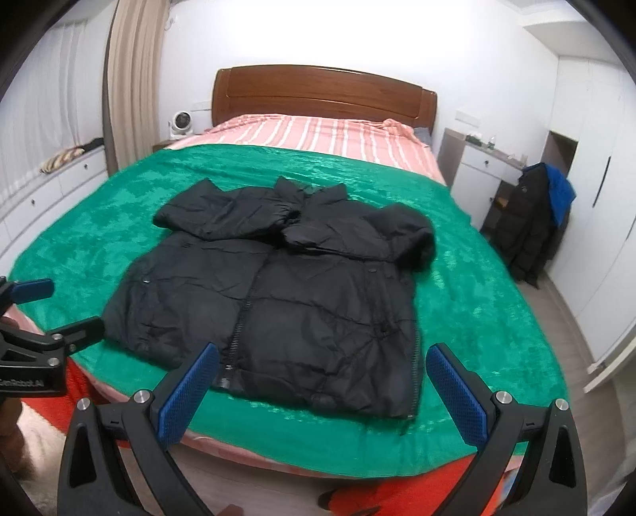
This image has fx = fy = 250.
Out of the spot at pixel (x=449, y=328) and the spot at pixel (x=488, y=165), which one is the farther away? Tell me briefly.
The spot at pixel (x=488, y=165) is further away.
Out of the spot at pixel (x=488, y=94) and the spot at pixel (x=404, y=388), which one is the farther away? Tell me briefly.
The spot at pixel (x=488, y=94) is further away.
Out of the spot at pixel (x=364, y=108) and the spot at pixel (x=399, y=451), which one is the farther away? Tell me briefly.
The spot at pixel (x=364, y=108) is further away.
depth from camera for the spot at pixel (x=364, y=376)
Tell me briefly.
It's 0.214 metres away.
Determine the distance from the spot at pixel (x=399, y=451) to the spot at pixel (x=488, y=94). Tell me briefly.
About 2.452 metres.
